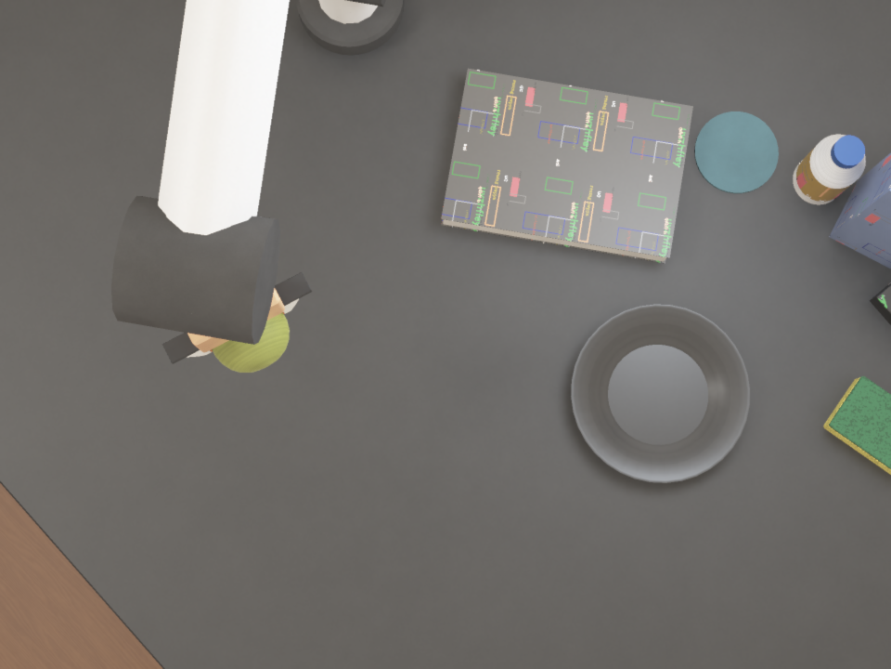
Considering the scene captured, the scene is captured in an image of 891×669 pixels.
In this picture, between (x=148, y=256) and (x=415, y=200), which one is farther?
(x=415, y=200)

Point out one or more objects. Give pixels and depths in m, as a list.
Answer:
- coaster (736, 152): 1.530 m
- book (567, 165): 1.500 m

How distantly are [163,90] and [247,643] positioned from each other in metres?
0.580

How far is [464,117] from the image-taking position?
4.941 feet

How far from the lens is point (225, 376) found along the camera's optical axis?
150.1 centimetres

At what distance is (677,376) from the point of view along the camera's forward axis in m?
1.498

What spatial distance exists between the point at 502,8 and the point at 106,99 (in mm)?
430

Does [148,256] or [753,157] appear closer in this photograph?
[148,256]

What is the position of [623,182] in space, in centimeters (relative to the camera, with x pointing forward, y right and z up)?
(149.7, 18.2, 15.5)

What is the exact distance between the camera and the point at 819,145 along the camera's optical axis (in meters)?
1.445

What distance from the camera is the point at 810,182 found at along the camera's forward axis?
147.6 centimetres

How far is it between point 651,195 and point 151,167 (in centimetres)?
52.0

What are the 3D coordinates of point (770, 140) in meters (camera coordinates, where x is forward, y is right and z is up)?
(1.532, 0.341, 0.203)

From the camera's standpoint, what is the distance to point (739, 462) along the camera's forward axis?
149.1 cm

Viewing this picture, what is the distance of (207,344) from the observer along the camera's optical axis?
113.7 centimetres

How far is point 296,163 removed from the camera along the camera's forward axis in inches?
60.30

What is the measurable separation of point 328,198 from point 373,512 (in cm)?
32.9
